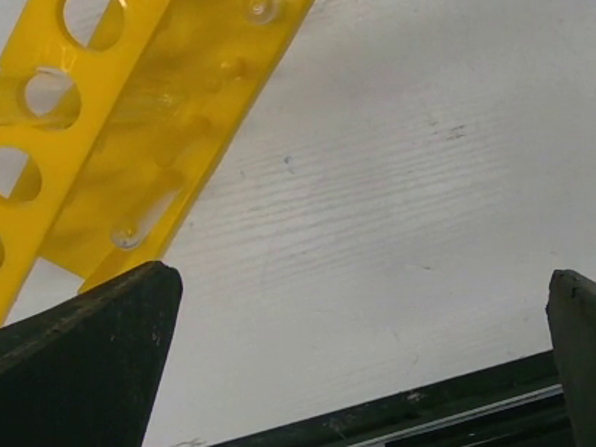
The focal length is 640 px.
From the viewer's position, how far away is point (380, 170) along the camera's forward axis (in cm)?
32.1

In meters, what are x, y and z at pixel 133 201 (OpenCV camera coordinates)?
(-0.075, -0.011, 0.308)

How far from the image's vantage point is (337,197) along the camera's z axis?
32.7cm

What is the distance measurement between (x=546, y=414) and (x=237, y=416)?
0.600ft

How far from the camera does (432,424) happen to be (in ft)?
1.230

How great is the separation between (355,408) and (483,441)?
8.1 centimetres

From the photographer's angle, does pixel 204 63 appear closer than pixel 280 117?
Yes

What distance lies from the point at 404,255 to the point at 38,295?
19.4cm

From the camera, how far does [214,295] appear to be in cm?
34.8

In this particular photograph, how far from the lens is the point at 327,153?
320mm

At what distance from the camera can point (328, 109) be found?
0.312m

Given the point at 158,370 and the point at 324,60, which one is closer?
the point at 158,370

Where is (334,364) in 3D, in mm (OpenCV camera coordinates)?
(22, 79, 359)

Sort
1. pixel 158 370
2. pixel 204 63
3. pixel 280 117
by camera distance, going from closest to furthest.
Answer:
1. pixel 158 370
2. pixel 204 63
3. pixel 280 117

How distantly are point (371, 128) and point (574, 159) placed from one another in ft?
0.353

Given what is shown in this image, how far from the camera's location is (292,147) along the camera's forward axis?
32.0 cm

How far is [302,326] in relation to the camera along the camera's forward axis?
0.352 meters

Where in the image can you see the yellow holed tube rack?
(145, 69)
